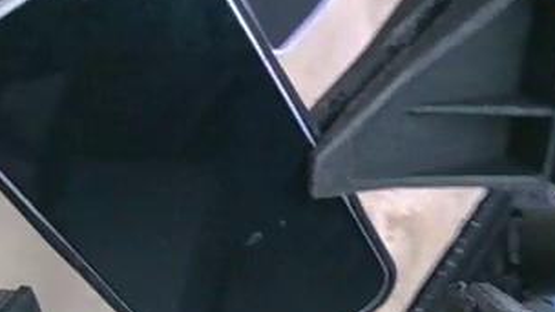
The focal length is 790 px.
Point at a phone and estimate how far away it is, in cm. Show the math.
Pixel: (115, 99)
Edge pixels: (52, 244), (285, 80)
Apparent size = √((285 - 52)² + (244 - 80)²) = 285 px
Physical size ≈ 7.3 cm
Depth = focal length · physical size / apparent size = 790 · 7.3 / 285 = 20.2 cm
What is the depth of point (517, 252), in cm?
54.4
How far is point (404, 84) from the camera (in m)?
0.223
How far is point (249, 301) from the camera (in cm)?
23.1
